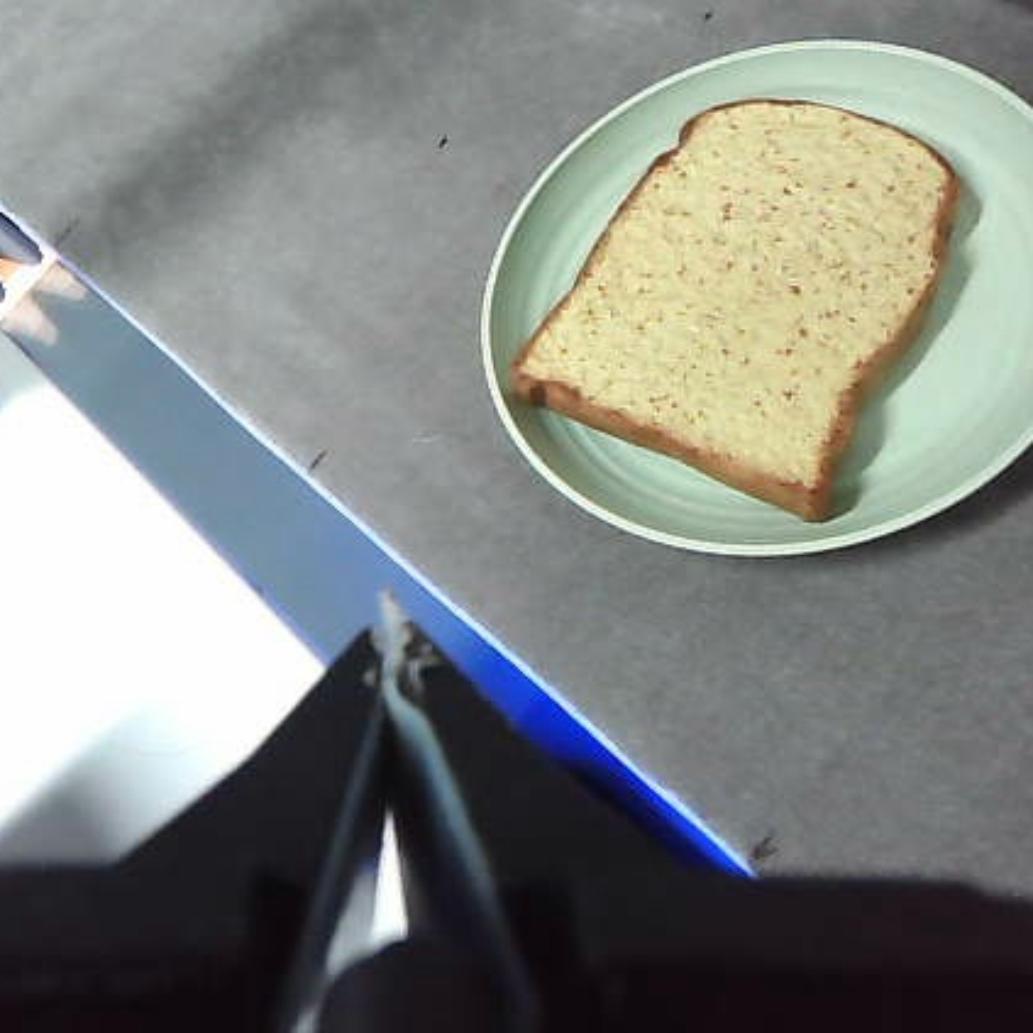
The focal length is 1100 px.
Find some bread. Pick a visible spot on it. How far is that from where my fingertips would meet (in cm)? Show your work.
Where the fingertips would meet: at (392, 655), depth ≈ 13.4 cm
Bread: at (760, 274), depth ≈ 37.8 cm
Forward = object depth - fingertip depth = 37.8 - 13.4 = 24.4 cm
Right of the fingertips ≈ 12.6 cm
Down from the fingertips ≈ -8.4 cm
Distance = √(forward² + right² + down²) = √(24.4² + 12.6² + (-8.4)²) = 28.7 cm
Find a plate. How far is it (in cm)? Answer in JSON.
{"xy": [995, 362], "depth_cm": 35.0}
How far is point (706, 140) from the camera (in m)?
0.406
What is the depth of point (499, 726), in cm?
10.2
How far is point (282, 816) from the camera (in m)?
0.085
